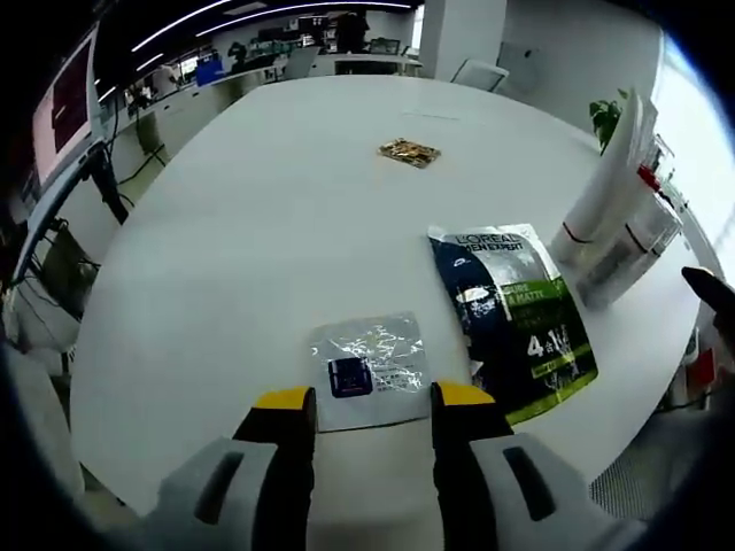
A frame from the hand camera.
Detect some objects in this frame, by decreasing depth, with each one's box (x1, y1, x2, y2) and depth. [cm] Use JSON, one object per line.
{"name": "gold snack packet", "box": [379, 138, 441, 169], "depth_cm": 27.4}
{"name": "green black L'Oreal pouch", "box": [428, 224, 597, 424], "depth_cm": 13.4}
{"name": "white plastic packet", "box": [310, 312, 431, 432], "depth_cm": 13.0}

